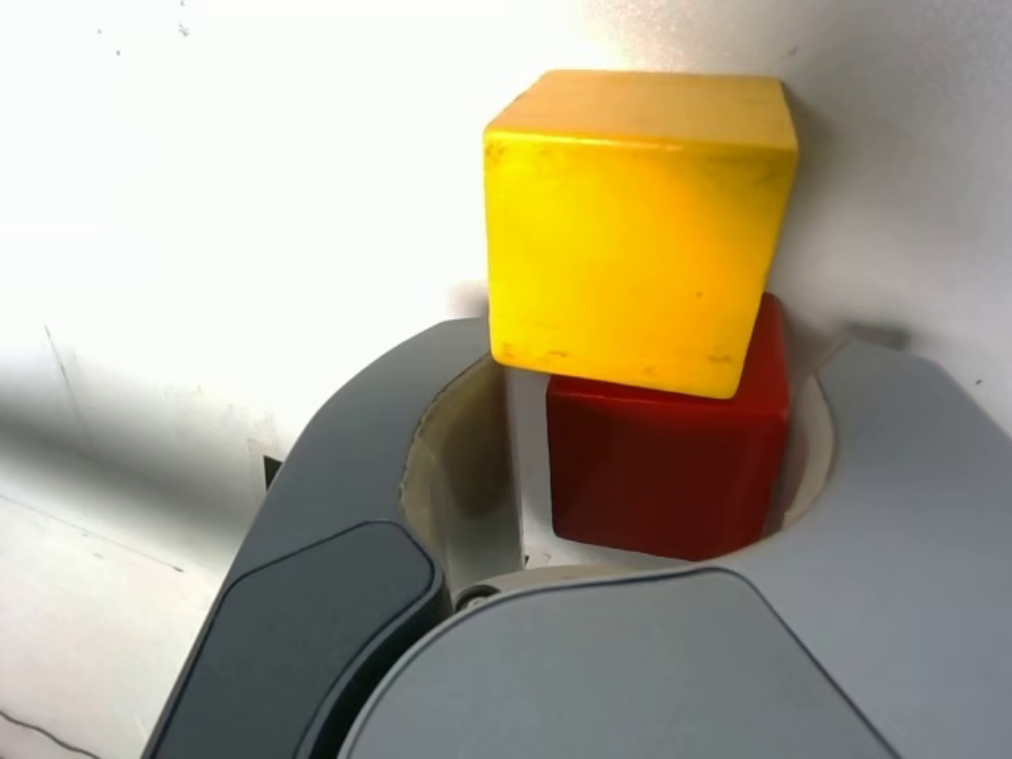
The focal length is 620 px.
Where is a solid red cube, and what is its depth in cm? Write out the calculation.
Location: (658, 473)
Edge pixels: (549, 436), (786, 424)
Size in pixels = sqrt((786 - 549)^2 + (436 - 424)^2) = 237 px
Physical size ≈ 3.9 cm
Depth = focal length * physical size / size in pixels = 620 * 3.9 / 237 = 10.2 cm
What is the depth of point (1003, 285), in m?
0.11
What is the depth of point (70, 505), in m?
0.28
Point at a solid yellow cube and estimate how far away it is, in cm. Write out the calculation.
Location: (638, 188)
Edge pixels: (487, 227), (774, 238)
Size in pixels = sqrt((774 - 487)^2 + (238 - 227)^2) = 287 px
Physical size ≈ 3.9 cm
Depth = focal length * physical size / size in pixels = 620 * 3.9 / 287 = 8.4 cm
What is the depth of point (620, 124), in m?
0.08
